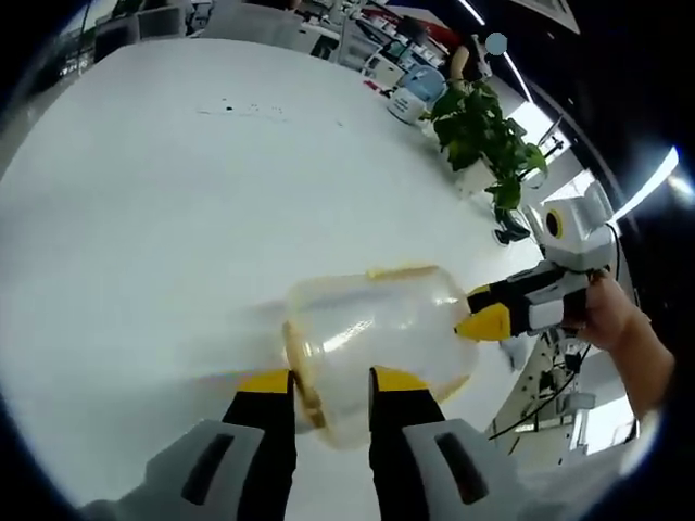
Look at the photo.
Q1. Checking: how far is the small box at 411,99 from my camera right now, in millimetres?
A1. 543 millimetres.

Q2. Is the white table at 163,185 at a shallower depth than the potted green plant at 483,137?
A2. Yes.

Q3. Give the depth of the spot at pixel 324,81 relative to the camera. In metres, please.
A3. 0.475 metres.

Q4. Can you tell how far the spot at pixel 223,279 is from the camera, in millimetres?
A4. 173 millimetres.

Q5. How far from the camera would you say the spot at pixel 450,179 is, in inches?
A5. 21.6 inches.

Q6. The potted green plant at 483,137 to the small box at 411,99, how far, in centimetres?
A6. 26.9 centimetres.

